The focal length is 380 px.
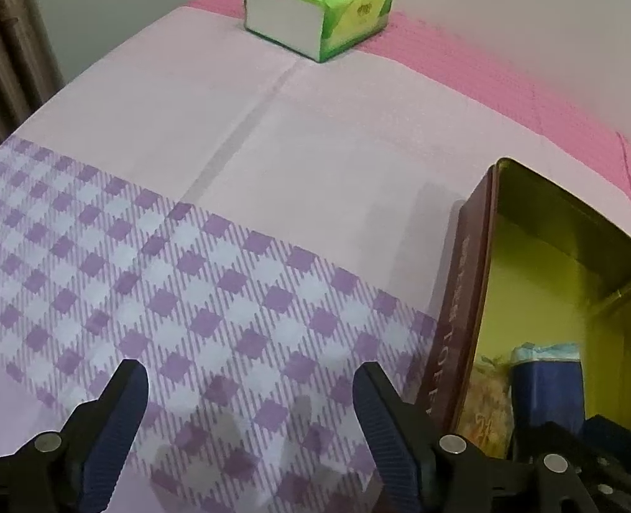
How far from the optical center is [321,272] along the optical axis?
0.664 ft

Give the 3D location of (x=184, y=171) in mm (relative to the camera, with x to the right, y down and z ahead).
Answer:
(-80, -53, 225)

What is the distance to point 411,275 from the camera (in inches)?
8.42

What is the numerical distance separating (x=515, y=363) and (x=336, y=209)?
140 mm

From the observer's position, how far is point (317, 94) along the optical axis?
0.941 ft

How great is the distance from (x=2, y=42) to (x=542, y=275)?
971mm

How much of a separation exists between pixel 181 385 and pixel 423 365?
12.1 cm

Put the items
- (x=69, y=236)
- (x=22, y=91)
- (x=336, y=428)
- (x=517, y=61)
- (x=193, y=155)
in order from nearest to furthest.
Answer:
(x=336, y=428) < (x=69, y=236) < (x=193, y=155) < (x=517, y=61) < (x=22, y=91)

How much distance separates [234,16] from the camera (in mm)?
345

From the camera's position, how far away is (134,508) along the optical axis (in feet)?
0.42

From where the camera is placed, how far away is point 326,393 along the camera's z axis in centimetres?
17.1

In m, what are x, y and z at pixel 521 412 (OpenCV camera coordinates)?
(0.112, 0.079, 0.168)

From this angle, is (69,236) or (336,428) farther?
(69,236)

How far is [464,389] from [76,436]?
13.3 cm

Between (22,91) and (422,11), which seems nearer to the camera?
(422,11)

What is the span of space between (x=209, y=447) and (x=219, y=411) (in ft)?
0.06

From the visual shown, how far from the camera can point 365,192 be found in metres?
0.24

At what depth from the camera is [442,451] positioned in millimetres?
74

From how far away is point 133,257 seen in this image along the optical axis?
19.0 centimetres

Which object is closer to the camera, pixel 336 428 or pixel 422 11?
pixel 336 428

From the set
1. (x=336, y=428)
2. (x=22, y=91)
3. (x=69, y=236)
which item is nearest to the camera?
(x=336, y=428)

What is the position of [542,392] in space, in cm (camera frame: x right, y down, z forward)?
(12.8, 7.2, 17.5)

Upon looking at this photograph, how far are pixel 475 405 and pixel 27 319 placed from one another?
0.23 metres
